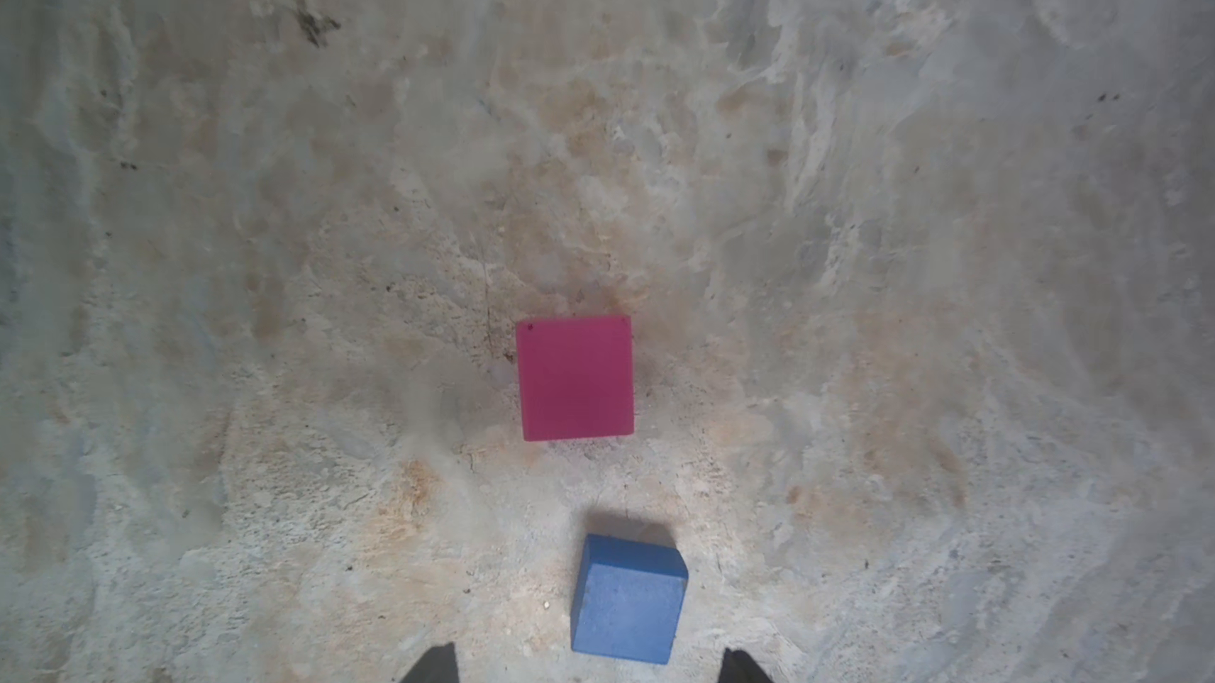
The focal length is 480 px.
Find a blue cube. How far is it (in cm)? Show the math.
Position in the image: (627, 600)
Opposite edges: (576, 591), (681, 610)
Apparent span = √((681 − 576)² + (610 − 591)²) = 107 px
True span ≈ 3.1 cm
Depth = focal length × true span ÷ apparent span = 480 × 3.1 ÷ 107 = 13.9 cm
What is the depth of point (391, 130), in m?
0.125
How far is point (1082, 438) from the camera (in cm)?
15.2
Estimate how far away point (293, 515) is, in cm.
14.4
